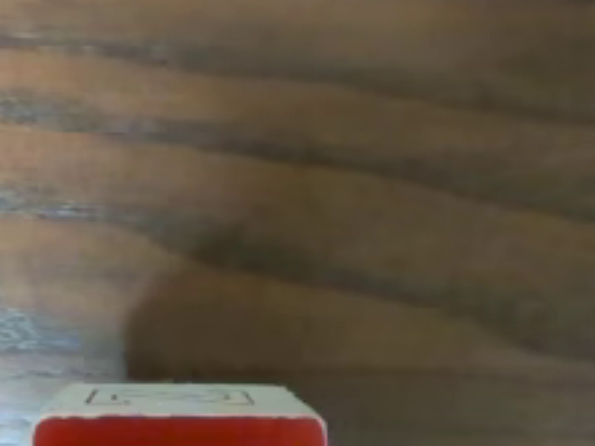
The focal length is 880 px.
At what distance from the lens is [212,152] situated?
0.132 meters

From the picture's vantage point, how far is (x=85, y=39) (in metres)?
0.132

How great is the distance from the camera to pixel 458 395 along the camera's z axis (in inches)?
5.24

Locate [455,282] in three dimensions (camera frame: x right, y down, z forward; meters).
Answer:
(0.023, 0.009, 0.134)

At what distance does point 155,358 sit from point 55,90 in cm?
4.3

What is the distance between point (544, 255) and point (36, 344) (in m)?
0.077

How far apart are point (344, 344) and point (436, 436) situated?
1.9cm

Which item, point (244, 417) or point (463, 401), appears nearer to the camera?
point (244, 417)

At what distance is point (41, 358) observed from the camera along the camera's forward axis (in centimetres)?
12.8

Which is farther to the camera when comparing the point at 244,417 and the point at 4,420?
the point at 4,420

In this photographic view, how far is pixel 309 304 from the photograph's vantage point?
132 millimetres

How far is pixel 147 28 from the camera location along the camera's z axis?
132 millimetres

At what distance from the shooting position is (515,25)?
0.137 meters

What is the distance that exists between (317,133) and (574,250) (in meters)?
0.041

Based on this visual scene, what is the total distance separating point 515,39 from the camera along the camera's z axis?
0.137 meters

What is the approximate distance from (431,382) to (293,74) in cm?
5.0

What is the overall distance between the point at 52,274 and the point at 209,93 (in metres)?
0.036

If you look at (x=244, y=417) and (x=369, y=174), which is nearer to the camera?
(x=244, y=417)

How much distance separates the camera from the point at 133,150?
0.430ft

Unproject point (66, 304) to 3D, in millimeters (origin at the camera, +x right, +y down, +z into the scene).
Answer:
(-35, 12, 129)

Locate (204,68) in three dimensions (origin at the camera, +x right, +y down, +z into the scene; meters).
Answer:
(-0.014, -0.023, 0.133)
